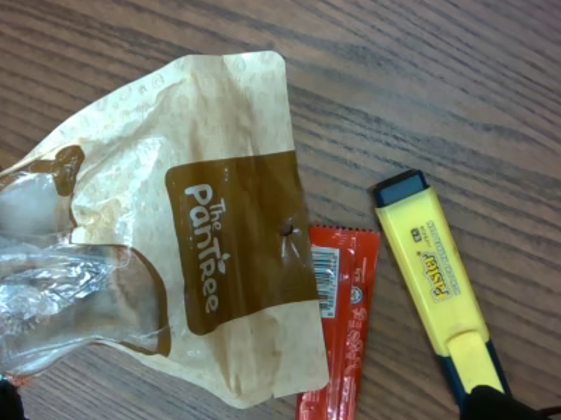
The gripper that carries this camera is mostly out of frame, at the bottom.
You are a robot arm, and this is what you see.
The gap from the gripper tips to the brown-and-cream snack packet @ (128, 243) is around 11.4 cm.
